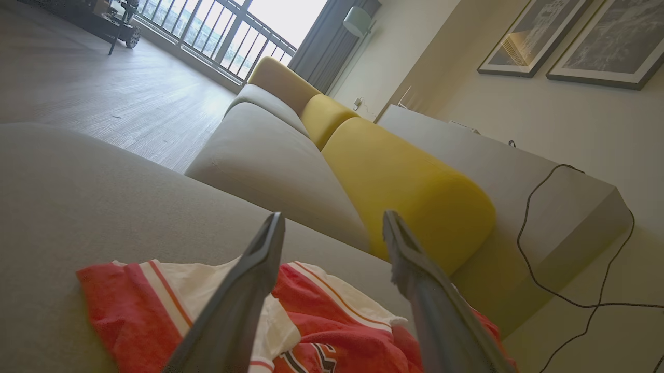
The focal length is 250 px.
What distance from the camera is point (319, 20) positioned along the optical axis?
3276mm

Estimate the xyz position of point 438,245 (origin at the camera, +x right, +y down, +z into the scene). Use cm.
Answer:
(35.2, 15.8, 84.0)

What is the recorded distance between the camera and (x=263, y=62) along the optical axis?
260.7 centimetres

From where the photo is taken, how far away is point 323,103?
2.206m

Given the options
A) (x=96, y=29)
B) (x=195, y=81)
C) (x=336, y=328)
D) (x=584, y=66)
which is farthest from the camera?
(x=195, y=81)

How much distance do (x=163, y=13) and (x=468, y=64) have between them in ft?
11.642

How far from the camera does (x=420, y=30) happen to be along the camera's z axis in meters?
2.046

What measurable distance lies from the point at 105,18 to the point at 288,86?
5.246ft

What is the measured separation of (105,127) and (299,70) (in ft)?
9.519

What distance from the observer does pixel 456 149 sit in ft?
3.912

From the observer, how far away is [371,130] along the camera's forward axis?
1.350 m

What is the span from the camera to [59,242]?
0.207 m

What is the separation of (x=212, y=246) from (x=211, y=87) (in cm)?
312.5

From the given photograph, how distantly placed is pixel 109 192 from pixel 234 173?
13.55 inches

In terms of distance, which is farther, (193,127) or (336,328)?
(193,127)

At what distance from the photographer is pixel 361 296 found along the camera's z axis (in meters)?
0.344

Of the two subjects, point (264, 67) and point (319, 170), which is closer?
point (319, 170)

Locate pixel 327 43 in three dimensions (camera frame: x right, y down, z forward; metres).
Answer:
(-0.061, -2.094, 3.406)

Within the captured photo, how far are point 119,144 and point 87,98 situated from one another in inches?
15.93

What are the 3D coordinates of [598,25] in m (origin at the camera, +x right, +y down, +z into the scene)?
(1.259, -0.815, 1.099)

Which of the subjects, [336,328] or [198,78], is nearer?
[336,328]

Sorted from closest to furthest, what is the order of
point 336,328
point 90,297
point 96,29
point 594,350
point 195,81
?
point 90,297 → point 336,328 → point 594,350 → point 96,29 → point 195,81

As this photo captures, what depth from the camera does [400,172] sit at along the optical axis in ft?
3.121
